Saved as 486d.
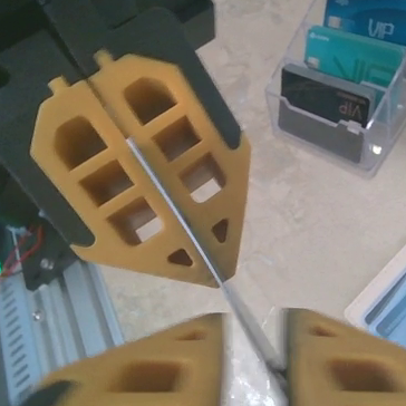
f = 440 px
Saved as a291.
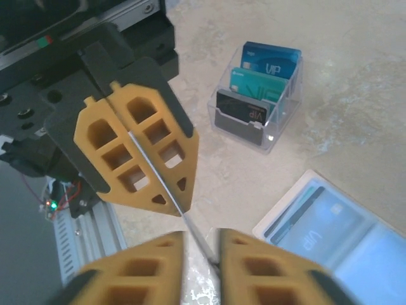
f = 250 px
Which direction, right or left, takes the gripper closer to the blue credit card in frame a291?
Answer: right
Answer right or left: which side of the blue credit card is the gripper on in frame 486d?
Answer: left
